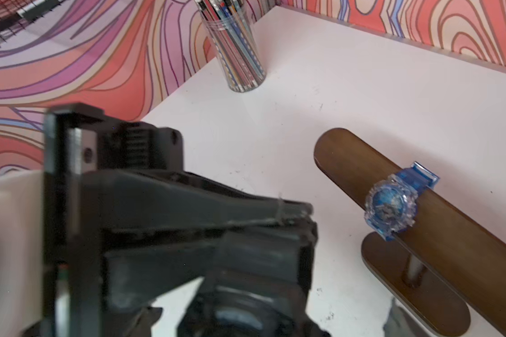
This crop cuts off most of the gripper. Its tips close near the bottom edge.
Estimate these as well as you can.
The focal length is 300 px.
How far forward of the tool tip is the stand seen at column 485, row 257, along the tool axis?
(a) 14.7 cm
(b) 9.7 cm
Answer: b
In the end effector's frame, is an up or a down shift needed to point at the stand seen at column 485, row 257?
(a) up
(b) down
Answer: b
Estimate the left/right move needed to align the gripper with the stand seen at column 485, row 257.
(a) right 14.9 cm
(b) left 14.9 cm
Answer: a
